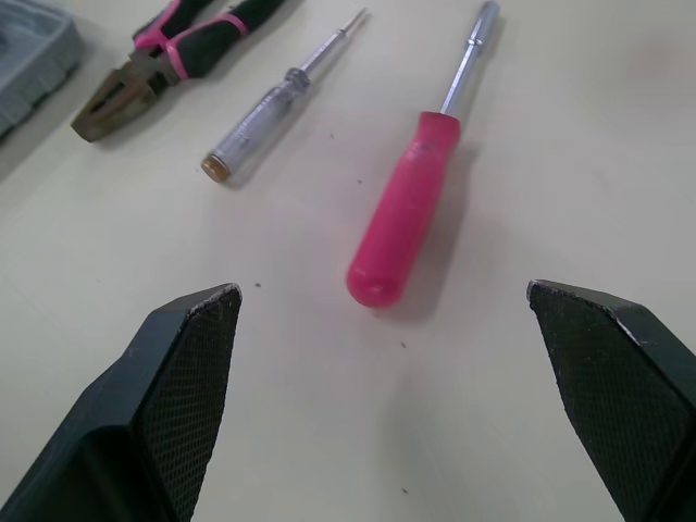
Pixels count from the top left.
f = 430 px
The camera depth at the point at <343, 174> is 182 mm.
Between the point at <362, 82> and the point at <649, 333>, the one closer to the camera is the point at <649, 333>.
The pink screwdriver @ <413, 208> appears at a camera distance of 154 mm.
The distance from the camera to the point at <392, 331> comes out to 148 mm.
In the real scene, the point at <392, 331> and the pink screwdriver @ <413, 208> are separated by 45 mm, point to point.
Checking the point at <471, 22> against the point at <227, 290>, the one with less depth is the point at <227, 290>.
